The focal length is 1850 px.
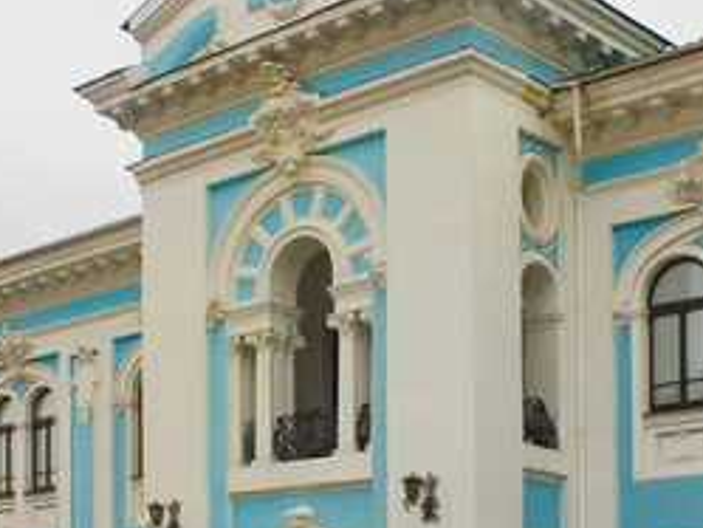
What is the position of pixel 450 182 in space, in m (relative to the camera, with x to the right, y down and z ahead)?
(1.13, -0.93, 21.05)

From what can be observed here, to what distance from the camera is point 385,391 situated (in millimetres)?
21453

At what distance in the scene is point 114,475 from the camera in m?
28.8

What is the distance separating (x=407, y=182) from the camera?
70.7 ft

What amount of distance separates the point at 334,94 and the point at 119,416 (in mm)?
8513

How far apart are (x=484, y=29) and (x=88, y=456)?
11463 millimetres

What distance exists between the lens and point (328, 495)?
2199cm

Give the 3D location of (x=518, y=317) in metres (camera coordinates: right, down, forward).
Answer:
(1.92, 0.62, 21.20)

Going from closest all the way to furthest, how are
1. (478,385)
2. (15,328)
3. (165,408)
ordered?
1. (478,385)
2. (165,408)
3. (15,328)

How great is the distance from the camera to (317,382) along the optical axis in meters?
25.0

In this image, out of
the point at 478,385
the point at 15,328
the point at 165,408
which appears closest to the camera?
the point at 478,385

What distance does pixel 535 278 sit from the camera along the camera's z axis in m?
22.2

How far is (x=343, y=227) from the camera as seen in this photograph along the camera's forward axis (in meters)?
22.4

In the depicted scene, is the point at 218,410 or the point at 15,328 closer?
the point at 218,410

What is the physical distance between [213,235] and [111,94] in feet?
9.16

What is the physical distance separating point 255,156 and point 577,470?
18.7ft

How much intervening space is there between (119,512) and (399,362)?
29.2 ft

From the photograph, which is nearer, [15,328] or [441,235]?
[441,235]

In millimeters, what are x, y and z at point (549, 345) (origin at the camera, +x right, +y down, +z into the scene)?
(2366, 980, 22049)

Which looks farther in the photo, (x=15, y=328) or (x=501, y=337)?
(x=15, y=328)

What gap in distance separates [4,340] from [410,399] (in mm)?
12023

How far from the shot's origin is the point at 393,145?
21.8 meters

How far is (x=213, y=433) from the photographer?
77.3ft
